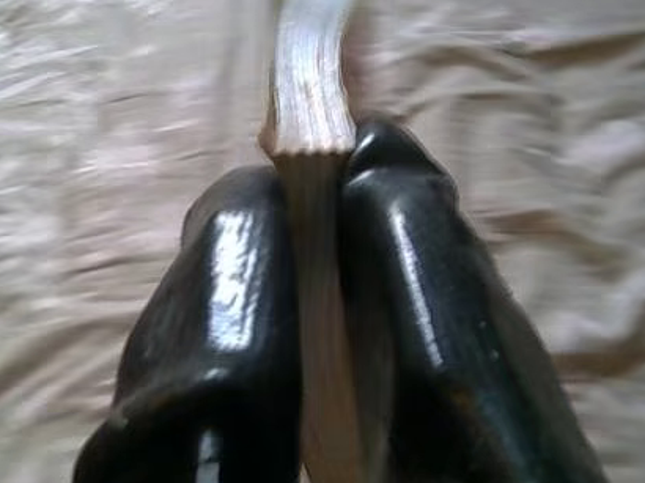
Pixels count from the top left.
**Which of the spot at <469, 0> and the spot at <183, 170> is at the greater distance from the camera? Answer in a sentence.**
The spot at <469, 0> is farther.

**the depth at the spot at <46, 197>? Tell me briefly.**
Looks like 56.1 cm.

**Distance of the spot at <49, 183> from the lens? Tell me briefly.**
Estimated at 57.2 cm.

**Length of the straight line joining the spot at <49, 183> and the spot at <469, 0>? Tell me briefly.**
46.3 cm or so.

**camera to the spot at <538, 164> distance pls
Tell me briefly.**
Somewhere near 51.6 cm.

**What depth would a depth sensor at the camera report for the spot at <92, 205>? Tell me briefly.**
Depth: 54.8 cm.

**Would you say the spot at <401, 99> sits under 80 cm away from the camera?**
Yes

